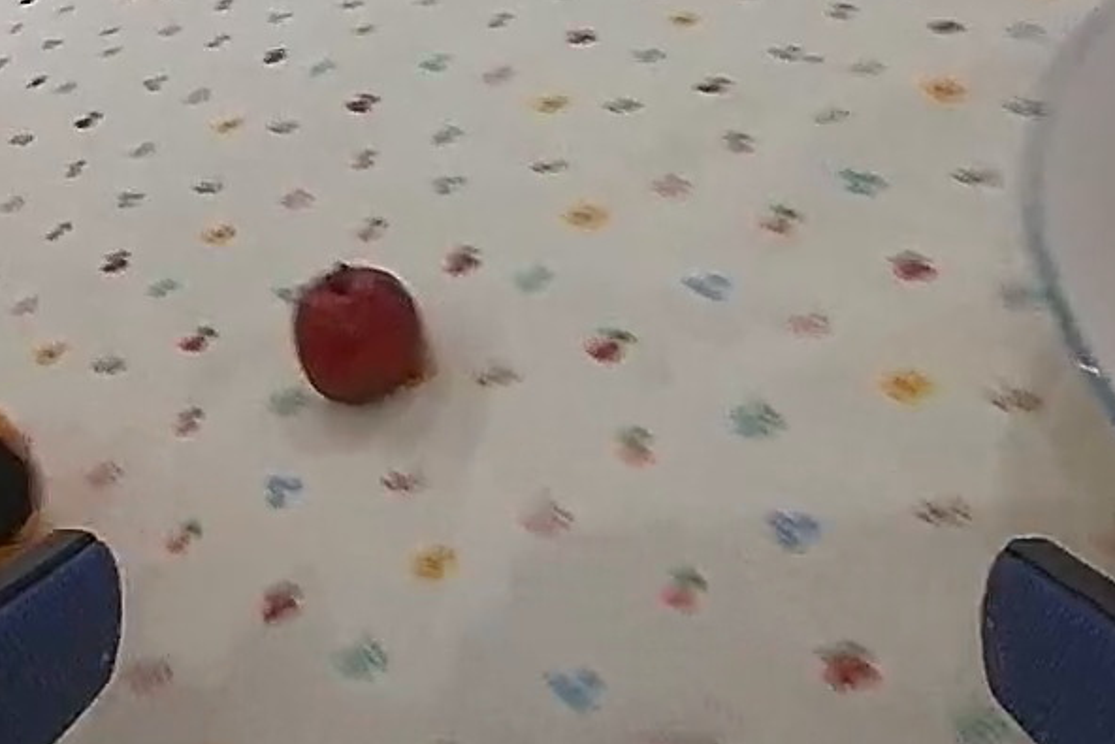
Laying a cloth over one half of the frame, right or left, which half leaves the small red fruit at pixel <353, 328> covered?

Left.

Which way should the small red fruit at pixel <353, 328> slide to reach the farther side edge of the photo, right or left?

Right.

Someone directly behind the camera, looking where it looks, wants to face the white plate at pixel <1112, 170>. Should they turn left or right?

Right.

